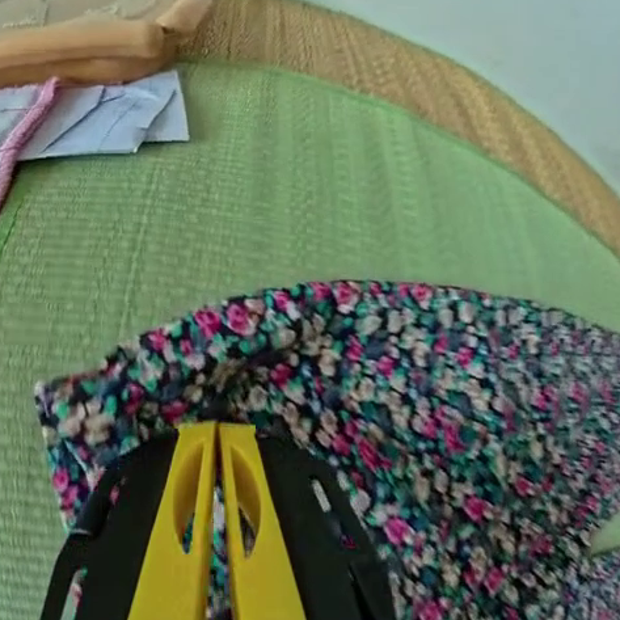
- the spot at (206, 226) or the spot at (442, 253) nearer to camera
- The spot at (206, 226).
- the spot at (62, 328) or the spot at (33, 463) nearer to camera
- The spot at (33, 463).
- the spot at (45, 501) or the spot at (477, 180) nearer to camera
- The spot at (45, 501).
- I want to know how far the spot at (452, 157) is from the camera. Report lengths in meters.
- 0.446 m.
